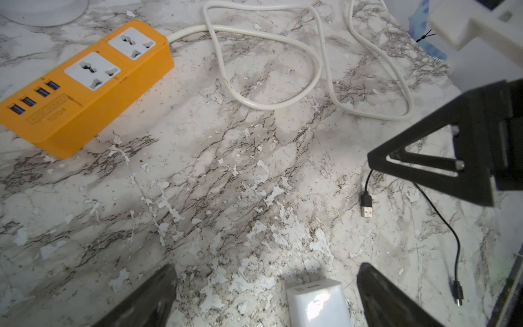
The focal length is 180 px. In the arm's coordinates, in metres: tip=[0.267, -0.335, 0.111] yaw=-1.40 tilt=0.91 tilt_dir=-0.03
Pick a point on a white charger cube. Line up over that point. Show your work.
White charger cube: pixel (316, 300)
Where the gripper would land: (239, 262)
Error right in the image ≈ 0.066 m
Error up in the image ≈ -0.029 m
Image right, in the arm's axes = (cos(yaw), sin(yaw)) = (cos(-1.40), sin(-1.40)) = (0.170, -0.985)
Image up, in the arm's axes = (-sin(yaw), cos(yaw)) = (0.985, 0.170)
Move = error right * image right + error up * image up = 0.066 * (0.170, -0.985) + (-0.029) * (0.985, 0.170) = (-0.017, -0.070) m
Goal = tip + move = (0.267, -0.335) + (-0.017, -0.070) = (0.250, -0.405) m
Distance to move = sqrt((-0.017)^2 + (-0.070)^2) = 0.072 m
Lined up already (within 0.02 m)? 0.072 >= 0.02, so no
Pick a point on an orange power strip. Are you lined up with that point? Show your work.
Orange power strip: pixel (60, 110)
Where the gripper would land: (239, 262)
Error right in the image ≈ -0.166 m
Error up in the image ≈ 0.115 m
Image right, in the arm's axes = (cos(yaw), sin(yaw)) = (cos(-1.40), sin(-1.40)) = (0.170, -0.985)
Image up, in the arm's axes = (-sin(yaw), cos(yaw)) = (0.985, 0.170)
Move = error right * image right + error up * image up = -0.166 * (0.170, -0.985) + 0.115 * (0.985, 0.170) = (0.085, 0.183) m
Goal = tip + move = (0.267, -0.335) + (0.085, 0.183) = (0.352, -0.152) m
Distance to move = sqrt(0.085^2 + 0.183^2) = 0.202 m
Lined up (within 0.02 m)? 0.202 >= 0.02, so no
